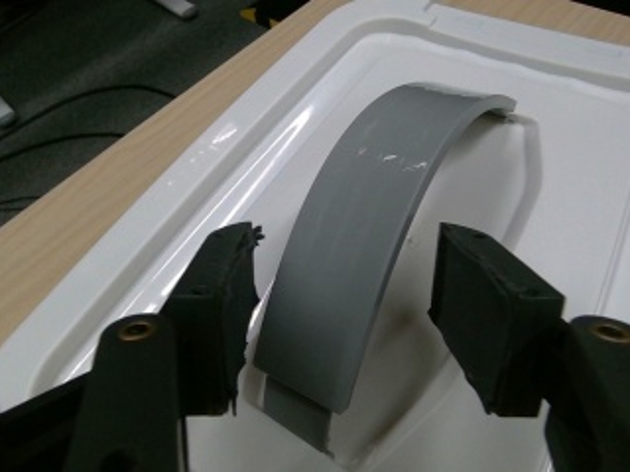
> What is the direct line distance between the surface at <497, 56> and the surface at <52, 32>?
1.938 m
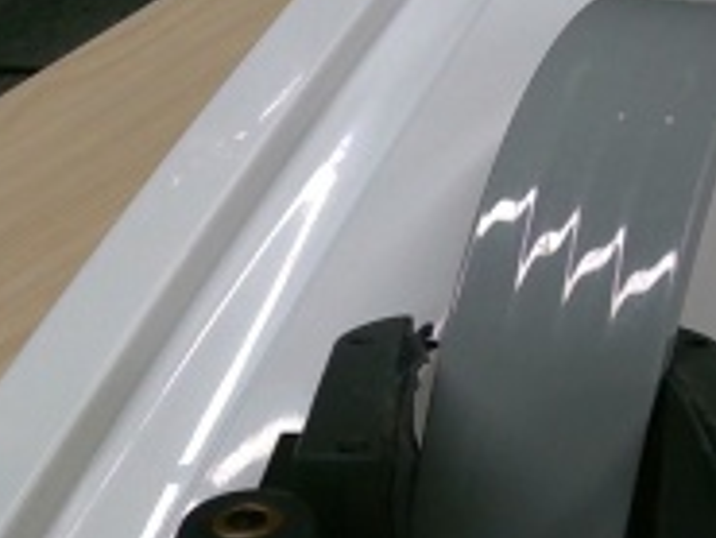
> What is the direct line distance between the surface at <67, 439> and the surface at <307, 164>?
0.139 m
